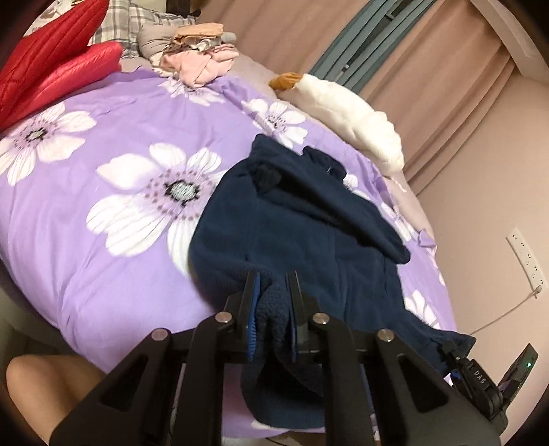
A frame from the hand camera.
[request] Distance from camera to the spot at pixel column 227, row 69: does it exceed 40 inches? Answer yes or no.
[reply] No.
[request] Camera distance of the spot at pixel column 308, row 260, in inches? Just the number.
[reply] 10.6
[request] Ranking the spot at pixel column 191, row 189 and the spot at pixel column 210, row 77 by distance from the camera, which comes out farther?
[reply] spot at pixel column 210, row 77
[request] Tell me: the spot at pixel column 313, row 345 or the spot at pixel column 323, row 275, which is nearer the camera?
[reply] spot at pixel column 313, row 345
